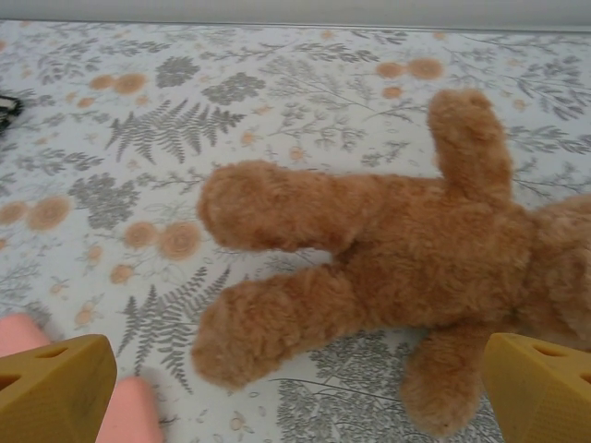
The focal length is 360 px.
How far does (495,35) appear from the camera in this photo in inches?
17.15

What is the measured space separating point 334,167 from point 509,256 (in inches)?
7.25

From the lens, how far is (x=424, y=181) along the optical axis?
23.4 cm

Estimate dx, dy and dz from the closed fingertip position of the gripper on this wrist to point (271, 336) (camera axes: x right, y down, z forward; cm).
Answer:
(-1.5, 3.3, 11.8)

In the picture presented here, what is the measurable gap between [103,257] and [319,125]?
246 millimetres

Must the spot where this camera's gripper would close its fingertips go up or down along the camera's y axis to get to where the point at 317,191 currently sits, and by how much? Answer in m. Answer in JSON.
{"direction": "up", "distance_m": 0.052}

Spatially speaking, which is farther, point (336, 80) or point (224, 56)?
point (224, 56)

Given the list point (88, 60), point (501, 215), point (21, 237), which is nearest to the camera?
point (501, 215)

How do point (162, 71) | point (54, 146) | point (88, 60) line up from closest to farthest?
point (54, 146) < point (162, 71) < point (88, 60)

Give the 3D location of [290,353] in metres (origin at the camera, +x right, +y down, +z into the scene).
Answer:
(-0.004, 0.082, 0.222)

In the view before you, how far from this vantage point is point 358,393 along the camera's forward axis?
0.250 metres

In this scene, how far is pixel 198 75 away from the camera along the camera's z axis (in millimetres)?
450

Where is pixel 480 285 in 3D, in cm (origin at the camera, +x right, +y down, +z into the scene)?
(10.7, 3.8, 21.1)

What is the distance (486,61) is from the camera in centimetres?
41.3

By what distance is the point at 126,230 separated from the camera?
34.1 cm

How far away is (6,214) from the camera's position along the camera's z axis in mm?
365

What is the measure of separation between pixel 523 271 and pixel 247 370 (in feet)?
0.552

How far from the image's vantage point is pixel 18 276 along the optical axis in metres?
0.326

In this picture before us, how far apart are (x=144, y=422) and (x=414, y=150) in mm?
317

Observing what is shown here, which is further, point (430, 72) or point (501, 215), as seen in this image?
point (430, 72)

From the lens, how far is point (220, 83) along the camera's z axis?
437mm

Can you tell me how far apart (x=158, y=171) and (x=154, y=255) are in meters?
0.098

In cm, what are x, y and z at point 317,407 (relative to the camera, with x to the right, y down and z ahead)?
(1.4, 12.8, 24.8)

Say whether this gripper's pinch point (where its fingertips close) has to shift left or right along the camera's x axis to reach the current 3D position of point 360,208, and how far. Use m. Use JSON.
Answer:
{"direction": "right", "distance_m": 0.039}

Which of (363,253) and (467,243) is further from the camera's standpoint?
(363,253)

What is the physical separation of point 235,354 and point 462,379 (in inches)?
5.28

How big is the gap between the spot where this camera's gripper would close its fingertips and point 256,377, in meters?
0.136
